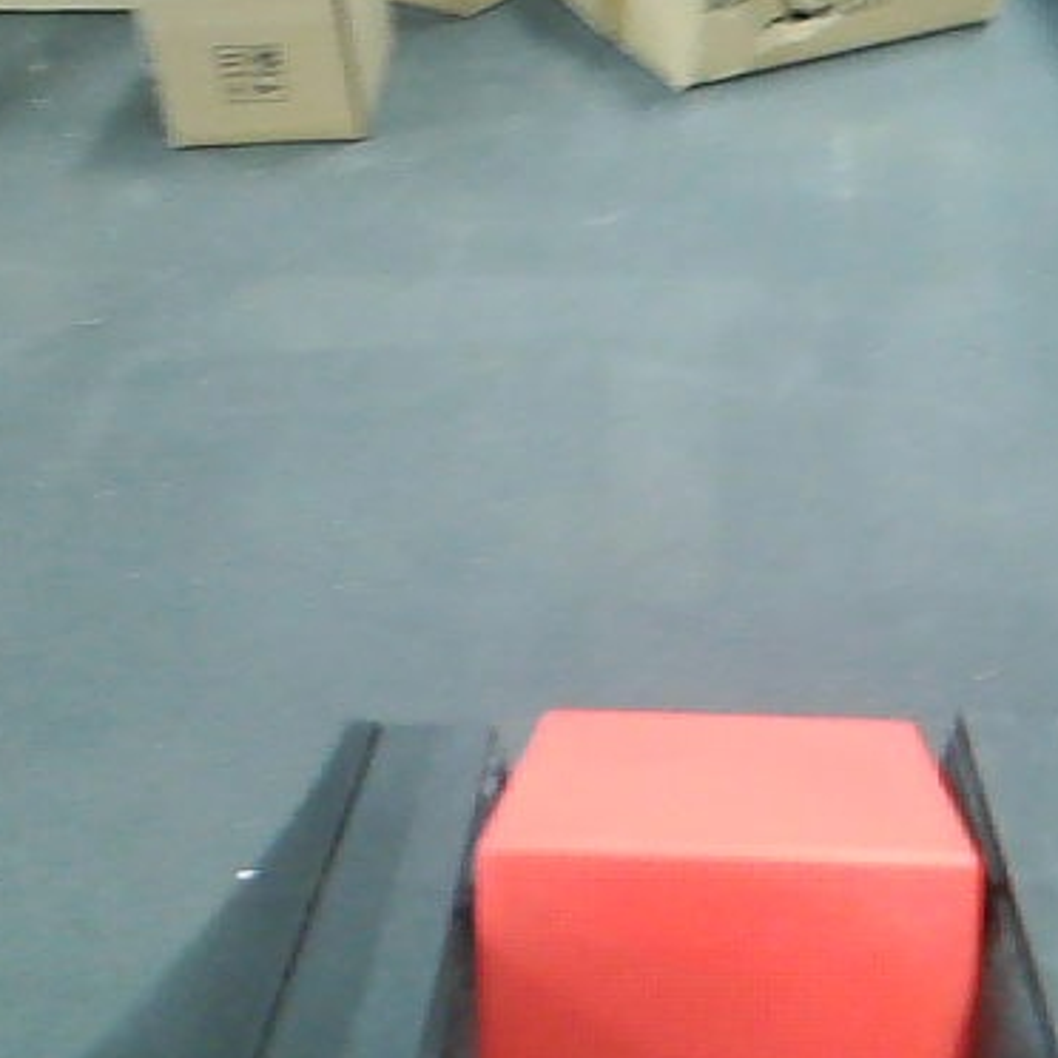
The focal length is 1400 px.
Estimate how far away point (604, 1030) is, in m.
0.092
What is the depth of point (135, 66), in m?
0.922
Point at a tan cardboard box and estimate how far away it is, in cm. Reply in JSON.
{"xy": [263, 4], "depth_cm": 77.9}
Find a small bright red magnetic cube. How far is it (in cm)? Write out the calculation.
Location: (729, 902)
Endpoints: (479, 934), (979, 934)
Size in the image = 979 - 479 = 500 px
Actual size ~ 3.2 cm
Distance = focal length * actual size / size in the image = 1400 * 3.2 / 500 = 9.0 cm
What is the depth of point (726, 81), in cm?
88.7
